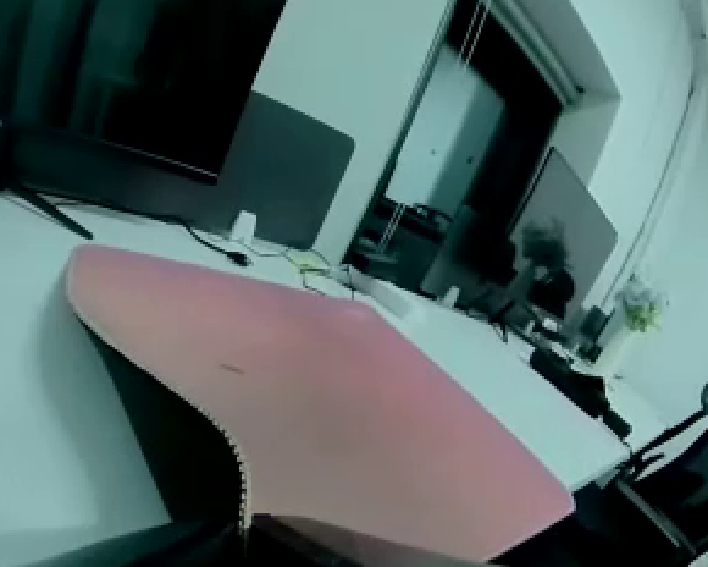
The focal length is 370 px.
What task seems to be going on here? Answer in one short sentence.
A pink desk mat seems to be getting folded, lifted or spread out on a white desk.
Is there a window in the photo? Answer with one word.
Yes
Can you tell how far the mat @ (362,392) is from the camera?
Approximately 33.6cm.
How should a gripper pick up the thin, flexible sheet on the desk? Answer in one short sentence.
Pinch it gently by a raised edge and move it slowly so it doesn't crease.
